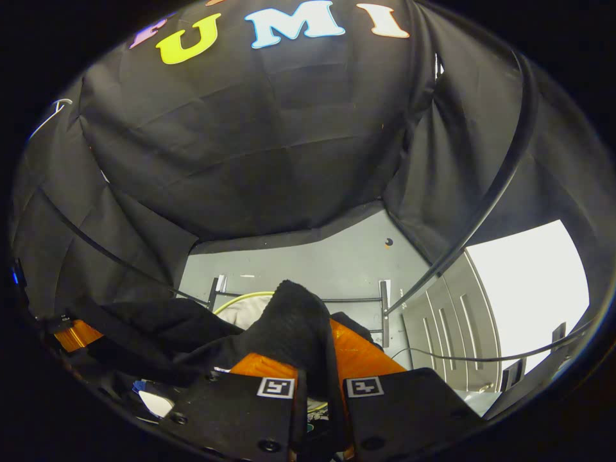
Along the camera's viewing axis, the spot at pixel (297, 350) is 9.1 cm out.
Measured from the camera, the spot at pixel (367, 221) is 117.9 cm away.
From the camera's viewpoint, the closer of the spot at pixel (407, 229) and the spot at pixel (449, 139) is the spot at pixel (449, 139).
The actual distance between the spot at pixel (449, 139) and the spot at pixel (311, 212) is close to 80.4 cm.
